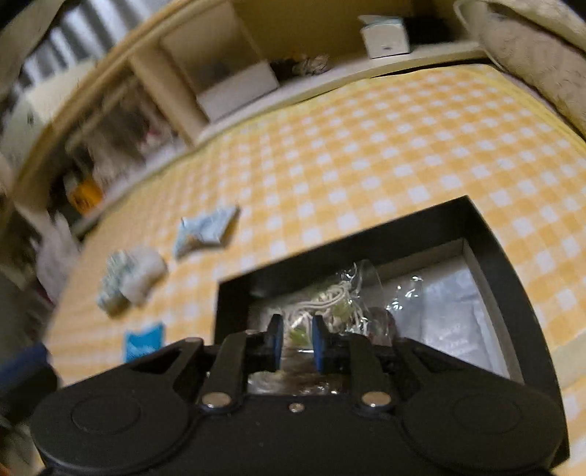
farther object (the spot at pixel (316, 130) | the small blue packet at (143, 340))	The spot at pixel (316, 130)
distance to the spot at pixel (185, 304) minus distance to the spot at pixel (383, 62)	-12cm
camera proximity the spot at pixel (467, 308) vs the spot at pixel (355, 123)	The spot at pixel (467, 308)
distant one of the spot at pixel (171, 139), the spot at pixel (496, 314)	The spot at pixel (171, 139)
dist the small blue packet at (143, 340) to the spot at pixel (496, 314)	36cm
